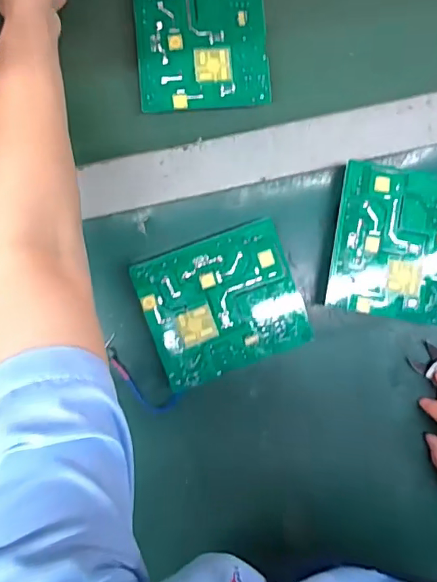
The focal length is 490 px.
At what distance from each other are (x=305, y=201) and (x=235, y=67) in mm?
135

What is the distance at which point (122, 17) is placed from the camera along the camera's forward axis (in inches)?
17.48

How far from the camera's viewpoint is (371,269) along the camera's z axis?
0.426 meters

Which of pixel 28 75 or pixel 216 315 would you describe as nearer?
pixel 28 75

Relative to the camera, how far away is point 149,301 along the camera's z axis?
0.421m

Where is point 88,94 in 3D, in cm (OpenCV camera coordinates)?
(-11.5, -17.5, 42.5)

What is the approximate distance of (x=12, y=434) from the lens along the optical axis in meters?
0.220

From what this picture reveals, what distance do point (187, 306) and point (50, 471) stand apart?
8.77 inches

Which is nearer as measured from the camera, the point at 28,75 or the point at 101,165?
the point at 28,75

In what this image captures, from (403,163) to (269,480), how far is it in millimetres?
319

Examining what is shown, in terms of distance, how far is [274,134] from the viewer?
0.444m

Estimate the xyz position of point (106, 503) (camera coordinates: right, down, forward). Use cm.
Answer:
(-4.9, 9.3, 22.2)

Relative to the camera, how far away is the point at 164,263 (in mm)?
423

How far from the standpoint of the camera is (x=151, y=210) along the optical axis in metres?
0.443

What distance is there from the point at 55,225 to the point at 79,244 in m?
0.022

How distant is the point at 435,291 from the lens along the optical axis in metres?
0.430

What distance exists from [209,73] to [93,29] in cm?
11.8

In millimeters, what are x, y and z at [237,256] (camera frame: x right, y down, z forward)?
(17, -31, 425)

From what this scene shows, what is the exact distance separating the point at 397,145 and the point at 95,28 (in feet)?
0.982

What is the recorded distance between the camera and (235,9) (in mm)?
422

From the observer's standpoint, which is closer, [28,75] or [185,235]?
[28,75]
